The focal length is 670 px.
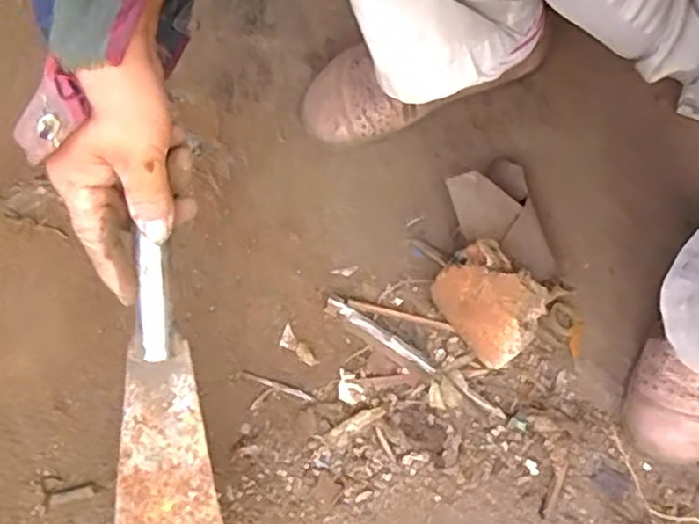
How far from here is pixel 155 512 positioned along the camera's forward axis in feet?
1.334

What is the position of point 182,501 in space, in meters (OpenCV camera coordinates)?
(-0.099, 0.143, 0.407)

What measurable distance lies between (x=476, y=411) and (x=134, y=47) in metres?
0.342

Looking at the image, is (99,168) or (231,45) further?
(231,45)

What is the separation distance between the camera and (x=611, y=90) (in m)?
0.631

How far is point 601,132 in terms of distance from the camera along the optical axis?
625 millimetres

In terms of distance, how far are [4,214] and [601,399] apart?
498 millimetres

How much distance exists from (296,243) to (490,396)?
198 millimetres

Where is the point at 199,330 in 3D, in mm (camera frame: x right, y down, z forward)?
(-116, 53, 529)

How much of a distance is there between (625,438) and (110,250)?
38.4cm

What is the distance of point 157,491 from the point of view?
1.331 ft

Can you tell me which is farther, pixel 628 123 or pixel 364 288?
pixel 628 123

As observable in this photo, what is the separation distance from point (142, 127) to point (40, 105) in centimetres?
4.7

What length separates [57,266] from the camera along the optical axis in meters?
0.549

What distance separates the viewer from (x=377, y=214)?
0.570 m

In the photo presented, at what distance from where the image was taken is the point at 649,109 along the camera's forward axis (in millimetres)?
627

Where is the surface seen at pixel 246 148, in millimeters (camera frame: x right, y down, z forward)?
(-89, -99, 592)

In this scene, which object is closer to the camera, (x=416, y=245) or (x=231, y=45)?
(x=416, y=245)

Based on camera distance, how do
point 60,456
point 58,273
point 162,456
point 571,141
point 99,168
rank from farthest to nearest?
point 571,141
point 58,273
point 60,456
point 162,456
point 99,168

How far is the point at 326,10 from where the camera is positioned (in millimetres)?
649

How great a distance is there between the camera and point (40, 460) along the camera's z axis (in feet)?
1.623

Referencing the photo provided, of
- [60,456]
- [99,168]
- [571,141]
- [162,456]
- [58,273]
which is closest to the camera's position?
[99,168]

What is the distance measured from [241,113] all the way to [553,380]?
0.352 m
